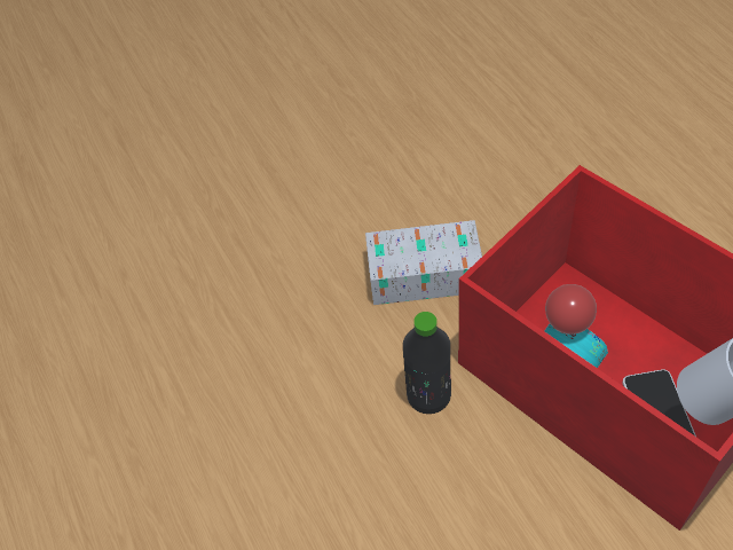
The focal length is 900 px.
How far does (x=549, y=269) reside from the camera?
1.395 metres

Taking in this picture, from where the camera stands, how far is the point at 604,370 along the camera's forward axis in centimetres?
131.7

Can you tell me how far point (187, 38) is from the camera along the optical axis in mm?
1840

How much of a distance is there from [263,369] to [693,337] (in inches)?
25.21

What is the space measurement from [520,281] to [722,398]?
0.357m

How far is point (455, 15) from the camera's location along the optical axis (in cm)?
181.5

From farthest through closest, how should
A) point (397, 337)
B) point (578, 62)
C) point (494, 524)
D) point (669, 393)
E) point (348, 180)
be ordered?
point (578, 62) → point (348, 180) → point (397, 337) → point (669, 393) → point (494, 524)

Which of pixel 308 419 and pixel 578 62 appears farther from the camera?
pixel 578 62

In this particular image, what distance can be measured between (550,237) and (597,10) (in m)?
0.693

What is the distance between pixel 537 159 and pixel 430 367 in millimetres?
543

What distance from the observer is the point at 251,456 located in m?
1.285

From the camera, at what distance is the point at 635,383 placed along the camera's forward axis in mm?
1292

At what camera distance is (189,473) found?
4.188 ft

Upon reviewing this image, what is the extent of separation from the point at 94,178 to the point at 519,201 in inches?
30.03

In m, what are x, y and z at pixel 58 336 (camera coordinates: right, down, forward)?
(-0.491, 0.098, 1.433)

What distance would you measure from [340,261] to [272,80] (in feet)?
1.537

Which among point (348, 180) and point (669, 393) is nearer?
point (669, 393)

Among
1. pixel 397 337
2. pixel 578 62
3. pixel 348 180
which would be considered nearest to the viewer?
pixel 397 337

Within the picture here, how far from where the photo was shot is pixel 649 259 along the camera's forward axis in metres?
1.275

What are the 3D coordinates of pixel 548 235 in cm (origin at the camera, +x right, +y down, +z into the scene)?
(26.4, -5.7, 130.5)

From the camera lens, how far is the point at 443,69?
1725mm

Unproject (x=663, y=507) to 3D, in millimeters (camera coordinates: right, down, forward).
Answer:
(385, 301, 1164)

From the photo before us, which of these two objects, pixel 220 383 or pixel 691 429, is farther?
pixel 220 383
